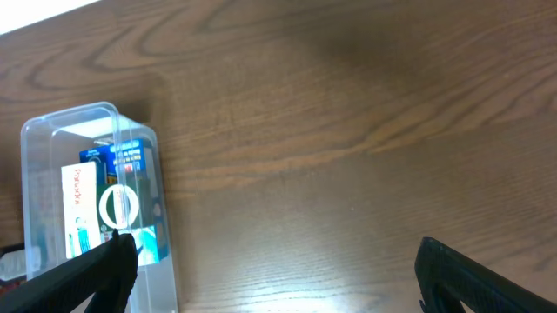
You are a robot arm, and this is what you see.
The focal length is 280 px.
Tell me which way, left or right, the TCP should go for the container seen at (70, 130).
left
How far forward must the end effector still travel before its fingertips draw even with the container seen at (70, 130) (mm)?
289 mm
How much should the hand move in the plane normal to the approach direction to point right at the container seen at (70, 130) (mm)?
left 283 mm; down 57 mm
